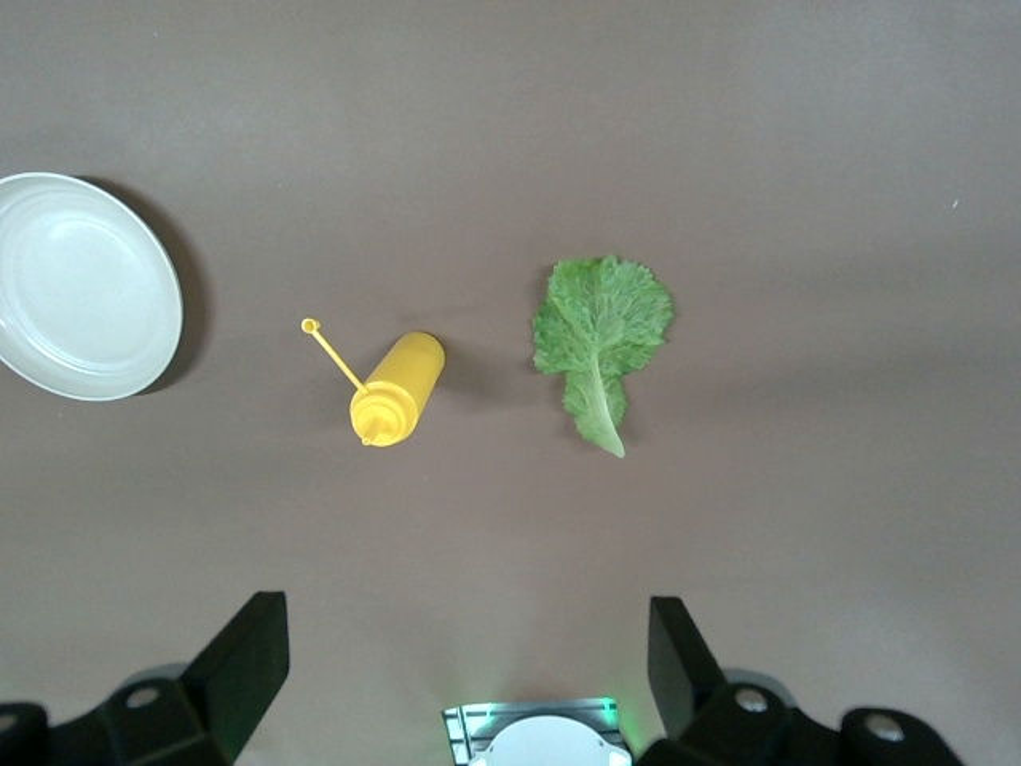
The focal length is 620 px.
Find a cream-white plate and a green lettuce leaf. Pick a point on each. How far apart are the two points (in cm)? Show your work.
Cream-white plate: at (90, 291), depth ~ 54.8 cm
Green lettuce leaf: at (600, 323), depth ~ 52.0 cm
Difference in the image plane ~ 45.4 cm
Depth difference = 54.8 - 52.0 = 2.8 cm
Straight-line distance = sqrt(difference in the image plane**2 + depth difference**2) = sqrt(45.4**2 + 2.8**2) = 45.5 cm
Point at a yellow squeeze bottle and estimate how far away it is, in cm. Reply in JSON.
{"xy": [388, 402], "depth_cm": 41.5}
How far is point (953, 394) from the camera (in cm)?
55.0
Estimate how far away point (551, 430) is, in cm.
57.9
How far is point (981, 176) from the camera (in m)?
0.488
